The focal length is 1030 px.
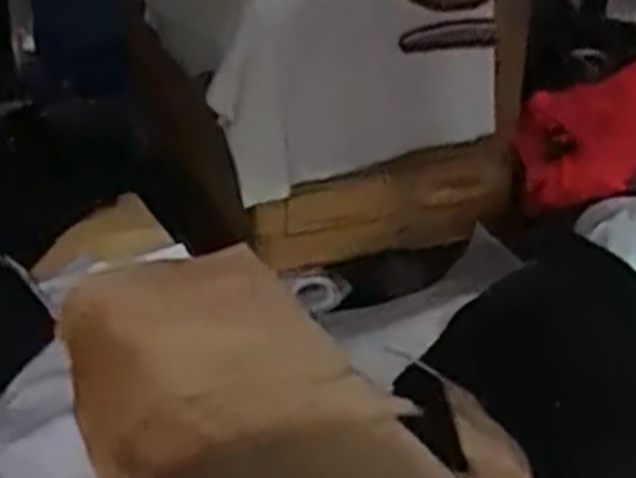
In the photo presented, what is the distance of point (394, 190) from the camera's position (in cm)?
120.5

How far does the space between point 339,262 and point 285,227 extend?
0.399 feet

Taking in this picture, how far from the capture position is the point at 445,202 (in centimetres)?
124.4

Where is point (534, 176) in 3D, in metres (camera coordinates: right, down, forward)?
(0.264, -0.076, 1.242)

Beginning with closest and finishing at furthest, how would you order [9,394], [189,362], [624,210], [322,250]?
[189,362] < [9,394] < [624,210] < [322,250]

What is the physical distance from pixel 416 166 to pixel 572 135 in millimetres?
222

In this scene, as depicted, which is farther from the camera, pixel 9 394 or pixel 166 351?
pixel 9 394

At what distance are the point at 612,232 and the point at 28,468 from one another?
1.998ft

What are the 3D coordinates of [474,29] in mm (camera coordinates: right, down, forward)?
(177, -236, 1157)

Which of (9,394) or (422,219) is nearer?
(9,394)

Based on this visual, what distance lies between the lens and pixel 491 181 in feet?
4.108

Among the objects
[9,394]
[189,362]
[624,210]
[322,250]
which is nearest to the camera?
[189,362]

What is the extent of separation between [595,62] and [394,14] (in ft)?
1.434

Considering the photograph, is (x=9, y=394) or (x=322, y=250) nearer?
(x=9, y=394)

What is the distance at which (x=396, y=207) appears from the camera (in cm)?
121.5

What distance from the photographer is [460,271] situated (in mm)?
1194

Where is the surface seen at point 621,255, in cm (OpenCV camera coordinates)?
(31.4, 1.6, 104.4)

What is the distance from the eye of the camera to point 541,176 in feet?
4.074

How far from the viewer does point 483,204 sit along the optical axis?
1.273m

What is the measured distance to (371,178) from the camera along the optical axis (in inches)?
46.59

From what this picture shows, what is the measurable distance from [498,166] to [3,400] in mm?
643

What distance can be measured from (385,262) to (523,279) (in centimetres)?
27.9

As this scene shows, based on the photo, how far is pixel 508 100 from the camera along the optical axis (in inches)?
47.08
